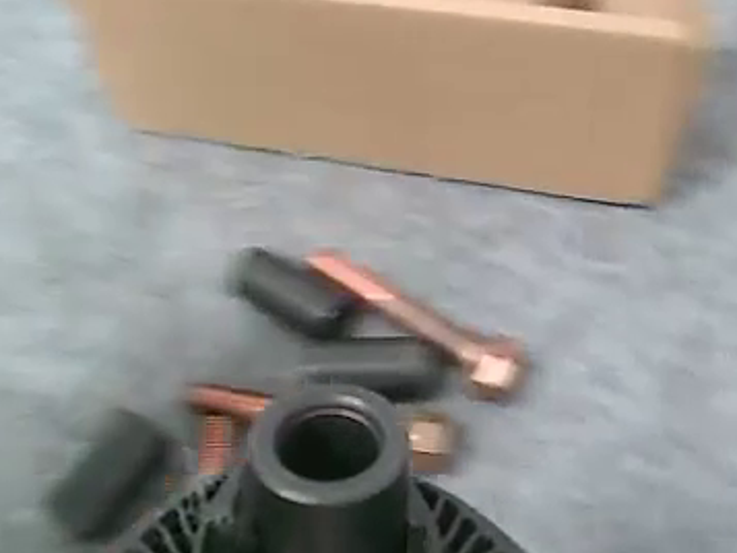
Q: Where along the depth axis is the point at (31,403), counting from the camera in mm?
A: 273 mm
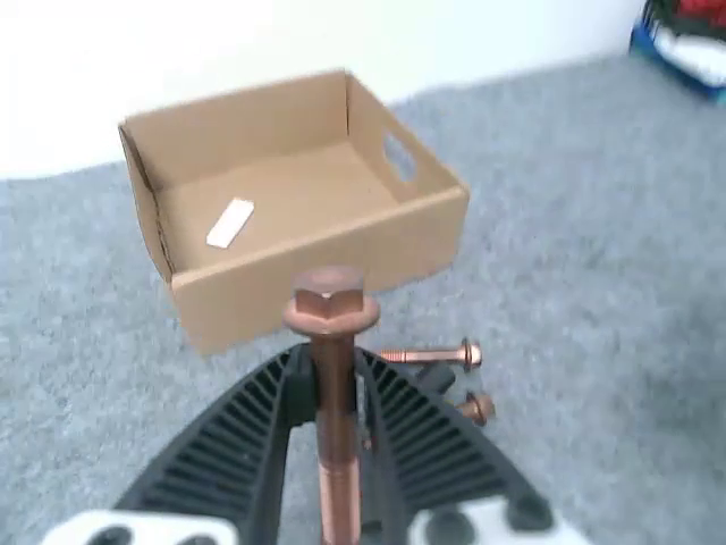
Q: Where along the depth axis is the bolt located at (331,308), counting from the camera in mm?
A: 115 mm
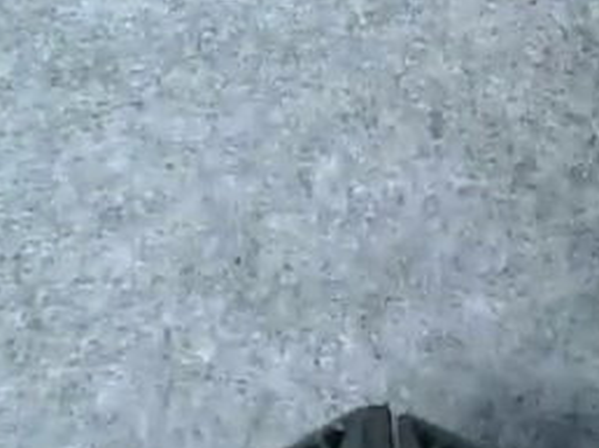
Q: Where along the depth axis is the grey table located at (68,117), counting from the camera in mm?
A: 209 mm
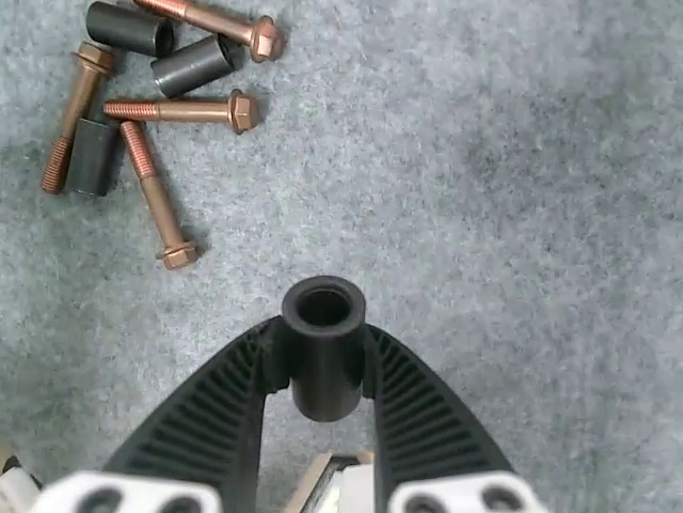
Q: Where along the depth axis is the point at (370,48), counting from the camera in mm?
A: 228 mm
